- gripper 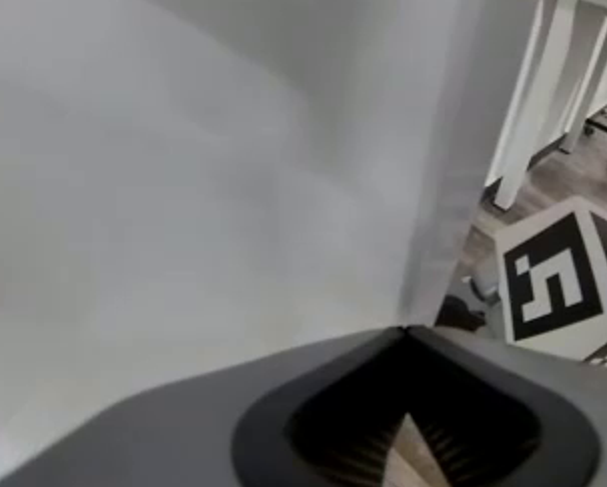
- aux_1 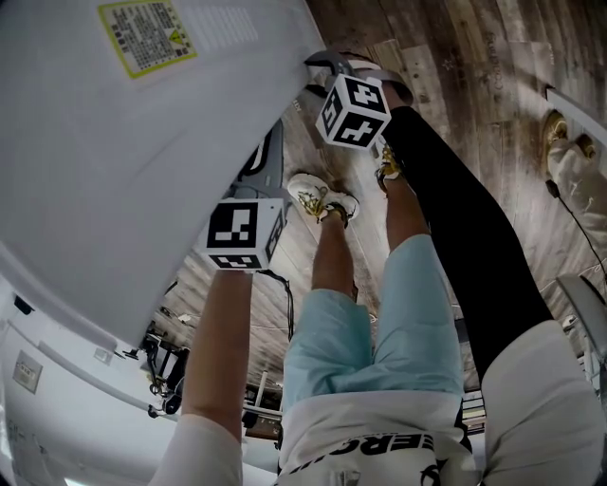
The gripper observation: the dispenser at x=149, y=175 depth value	67 mm
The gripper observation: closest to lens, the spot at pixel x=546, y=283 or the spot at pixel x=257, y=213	the spot at pixel x=257, y=213
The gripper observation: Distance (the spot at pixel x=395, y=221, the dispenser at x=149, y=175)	67 mm
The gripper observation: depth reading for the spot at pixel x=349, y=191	82 mm
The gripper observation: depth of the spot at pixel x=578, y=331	83 mm
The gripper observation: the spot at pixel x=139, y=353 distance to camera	97 mm
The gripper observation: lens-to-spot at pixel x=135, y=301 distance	85 mm
